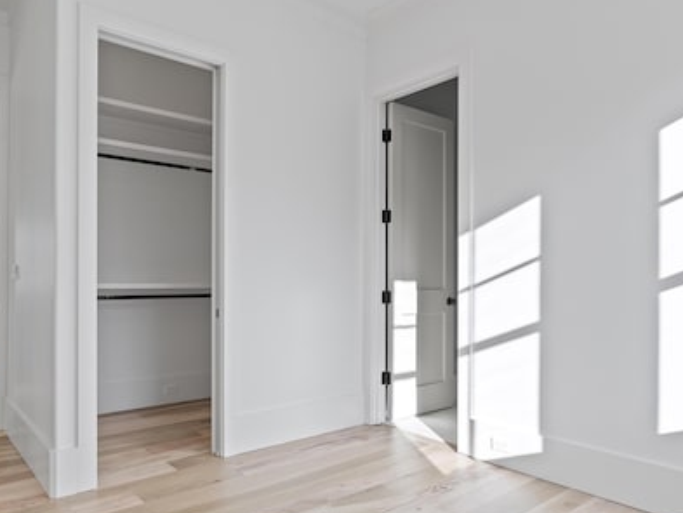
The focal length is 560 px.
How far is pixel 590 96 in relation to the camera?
2.86 meters

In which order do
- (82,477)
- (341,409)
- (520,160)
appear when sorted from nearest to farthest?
(82,477)
(520,160)
(341,409)

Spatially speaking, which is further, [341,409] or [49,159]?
[341,409]

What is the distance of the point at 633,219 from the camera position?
2.68m

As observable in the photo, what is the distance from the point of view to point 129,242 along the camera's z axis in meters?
4.43

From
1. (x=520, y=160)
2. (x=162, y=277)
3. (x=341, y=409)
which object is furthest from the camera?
(x=162, y=277)

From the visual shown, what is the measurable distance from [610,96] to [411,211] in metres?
1.75

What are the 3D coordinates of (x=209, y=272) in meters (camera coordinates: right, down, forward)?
(-1.17, 0.14, 4.84)

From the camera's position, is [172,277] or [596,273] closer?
[596,273]

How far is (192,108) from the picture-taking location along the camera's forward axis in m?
4.72

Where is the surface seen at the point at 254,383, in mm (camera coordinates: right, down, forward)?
(-542, 787, 3402)

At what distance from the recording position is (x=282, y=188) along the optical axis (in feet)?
11.7

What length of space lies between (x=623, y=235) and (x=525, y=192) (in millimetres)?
566

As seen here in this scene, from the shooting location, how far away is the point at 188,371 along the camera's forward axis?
468cm

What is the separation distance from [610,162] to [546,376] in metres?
1.13

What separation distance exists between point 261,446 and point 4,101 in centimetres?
292

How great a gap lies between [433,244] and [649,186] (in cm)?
196

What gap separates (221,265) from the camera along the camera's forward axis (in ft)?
10.8

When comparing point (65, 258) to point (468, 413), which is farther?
point (468, 413)

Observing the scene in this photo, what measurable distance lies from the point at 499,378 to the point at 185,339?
269 centimetres

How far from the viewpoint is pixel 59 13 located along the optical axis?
8.77 ft

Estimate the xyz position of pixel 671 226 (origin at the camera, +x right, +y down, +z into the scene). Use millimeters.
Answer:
(1459, -129, 2553)

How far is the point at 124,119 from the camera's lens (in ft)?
14.7
